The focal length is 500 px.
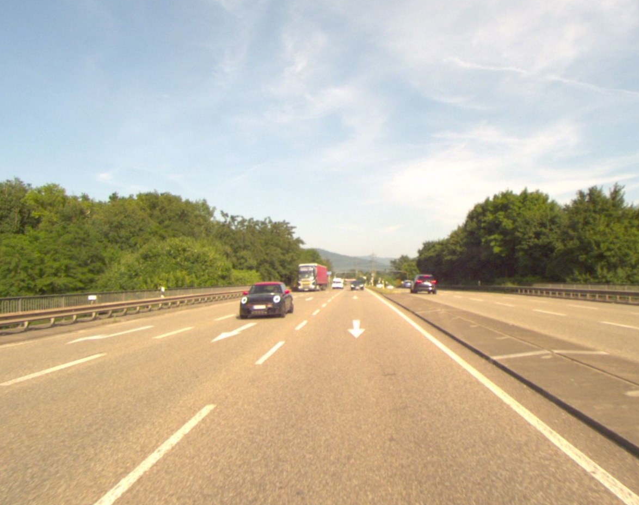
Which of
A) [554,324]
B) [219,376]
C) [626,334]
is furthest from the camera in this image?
[554,324]

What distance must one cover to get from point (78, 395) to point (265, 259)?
6411 centimetres

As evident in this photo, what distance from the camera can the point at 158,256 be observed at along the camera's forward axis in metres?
47.8

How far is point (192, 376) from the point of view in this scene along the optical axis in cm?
872

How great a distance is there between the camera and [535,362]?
778cm

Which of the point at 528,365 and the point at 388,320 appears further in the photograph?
the point at 388,320

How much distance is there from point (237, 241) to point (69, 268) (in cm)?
2137

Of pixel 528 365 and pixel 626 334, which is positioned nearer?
pixel 528 365

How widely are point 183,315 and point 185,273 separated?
20828 millimetres

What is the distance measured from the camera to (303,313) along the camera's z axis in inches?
884

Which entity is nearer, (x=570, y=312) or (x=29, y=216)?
(x=570, y=312)

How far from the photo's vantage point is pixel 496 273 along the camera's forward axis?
67.1 metres

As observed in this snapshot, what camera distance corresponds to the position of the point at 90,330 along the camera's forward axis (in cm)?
1768

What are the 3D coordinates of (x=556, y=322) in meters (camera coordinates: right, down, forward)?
(7.65, 2.28, 15.31)

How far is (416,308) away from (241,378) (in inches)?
567

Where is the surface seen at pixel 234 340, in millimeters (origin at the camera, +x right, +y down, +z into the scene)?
(-2251, 2402, 13511)

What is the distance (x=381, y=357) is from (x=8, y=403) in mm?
6176

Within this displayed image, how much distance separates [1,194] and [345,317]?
7586 cm

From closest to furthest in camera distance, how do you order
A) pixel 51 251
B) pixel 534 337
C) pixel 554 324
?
pixel 534 337, pixel 554 324, pixel 51 251

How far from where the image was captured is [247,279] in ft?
183

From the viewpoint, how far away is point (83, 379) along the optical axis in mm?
8881

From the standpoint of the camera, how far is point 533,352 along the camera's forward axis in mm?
8690

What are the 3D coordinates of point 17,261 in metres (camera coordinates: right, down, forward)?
(-28.57, 0.99, 49.38)
